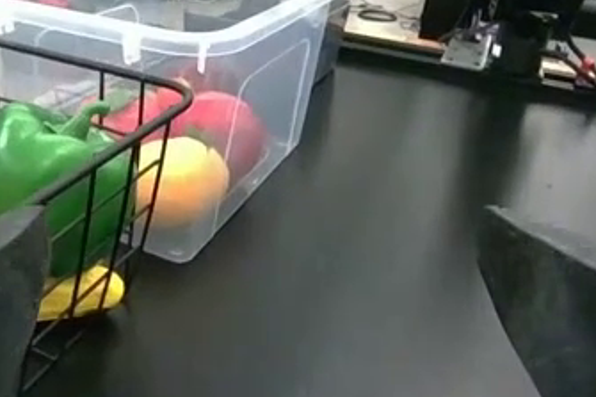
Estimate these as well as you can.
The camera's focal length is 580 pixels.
In the direction the gripper is pointing, how far off is the green pepper? Answer in cm. 12.9 centimetres
to reach the green pepper do the jaws go right? No
